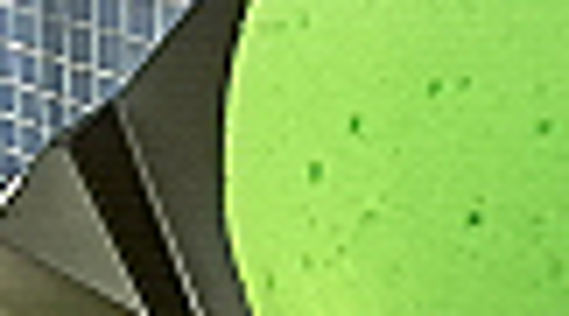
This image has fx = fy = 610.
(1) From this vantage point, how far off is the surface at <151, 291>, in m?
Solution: Roughly 0.401 m.
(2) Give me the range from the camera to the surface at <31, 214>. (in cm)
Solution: Roughly 46.4 cm.
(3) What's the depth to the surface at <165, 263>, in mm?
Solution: Roughly 410 mm.
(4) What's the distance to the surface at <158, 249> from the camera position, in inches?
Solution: Roughly 16.3 in.
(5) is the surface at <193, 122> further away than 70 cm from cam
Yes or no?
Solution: No.
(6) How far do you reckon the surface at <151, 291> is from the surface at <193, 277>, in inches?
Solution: Roughly 1.1 in.
